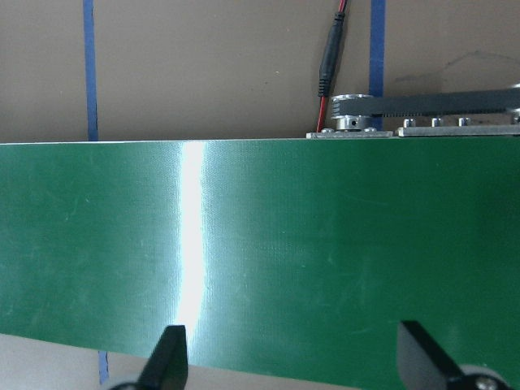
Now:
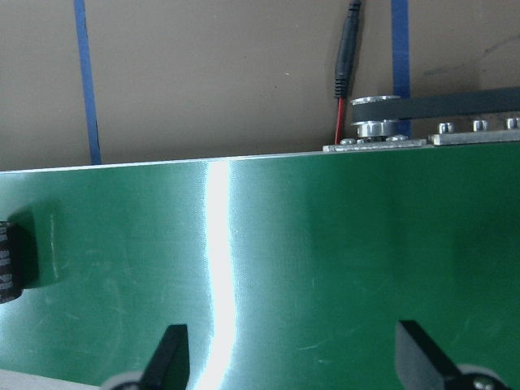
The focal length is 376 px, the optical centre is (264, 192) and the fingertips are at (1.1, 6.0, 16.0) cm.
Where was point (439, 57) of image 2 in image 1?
[408, 66]
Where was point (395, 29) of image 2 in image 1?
[373, 39]
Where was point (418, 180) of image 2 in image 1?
[385, 165]
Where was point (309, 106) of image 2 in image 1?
[295, 102]
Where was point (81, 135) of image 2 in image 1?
[80, 116]
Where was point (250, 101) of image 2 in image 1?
[242, 94]
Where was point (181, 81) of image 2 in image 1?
[180, 72]
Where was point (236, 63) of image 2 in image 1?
[231, 59]
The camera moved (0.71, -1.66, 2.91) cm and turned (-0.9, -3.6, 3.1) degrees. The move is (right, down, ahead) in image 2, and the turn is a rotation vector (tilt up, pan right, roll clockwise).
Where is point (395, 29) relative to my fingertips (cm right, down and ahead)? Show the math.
In image 1: (373, 39)
Lens distortion: small
With the camera's turn undone = (373, 39) rotated by (0.9, 3.6, -3.1) degrees = (391, 22)
Shift in y = 22 - 29 = -7 px, too small to triangulate
Depth: about 23.3 cm
Right of the camera = (x - centre x) * depth / focal length = (395 - 264) * 23.3 / 376 = 8.1 cm
Down from the camera = (y - centre y) * depth / focal length = (29 - 192) * 23.3 / 376 = -10.1 cm
From the fingertips = (right, down, depth) - fingertips = (8.1, -10.1, 23.3) - (1.1, 6.0, 16.0) = (7.0, -16.1, 7.3) cm
Is that point where the fingertips would close? no
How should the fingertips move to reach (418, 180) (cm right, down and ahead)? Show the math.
In image 1: (385, 165)
Lens distortion: small
With the camera's turn undone = (385, 165) rotated by (0.9, 3.6, -3.1) degrees = (410, 151)
Shift in y = 151 - 180 = -29 px
Pixels from centre = 151 - 192 = -41 px
Depth = (focal length * move down - pixels from centre * move ahead) / shift = (376 * (-1.66) - (-41) * 2.91) / (-29) = (-624.16 - (-119.31)) / (-29) = -504.85 / (-29) = 17.4 cm
Right of the camera = (x - centre x) * depth / focal length = (418 - 264) * 17.4 / 376 = 7.1 cm
Down from the camera = (y - centre y) * depth / focal length = (180 - 192) * 17.4 / 376 = -0.6 cm
From the fingertips = (right, down, depth) - fingertips = (7.1, -0.6, 17.4) - (1.1, 6.0, 16.0) = (6.0, -6.6, 1.4) cm
Is that point where the fingertips would close? no
